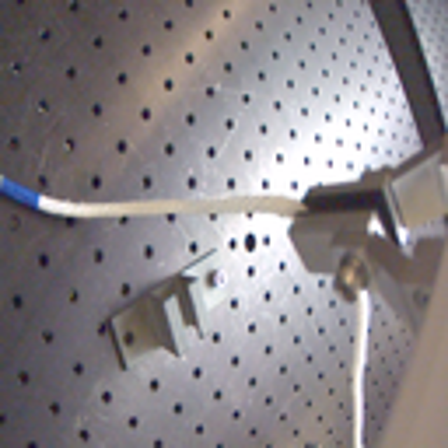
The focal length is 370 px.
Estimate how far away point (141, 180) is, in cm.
23.6
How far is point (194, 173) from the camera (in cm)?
25.9
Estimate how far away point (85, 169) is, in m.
0.213
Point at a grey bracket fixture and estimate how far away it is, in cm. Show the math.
Pixel: (162, 316)
Opposite edges: (119, 352), (224, 283)
Size in pixels = √((224 − 119)² + (352 − 283)²) = 126 px
Physical size ≈ 8.3 cm
Distance from the camera = focal length × physical size / size in pixels = 370 × 8.3 / 126 = 24.4 cm
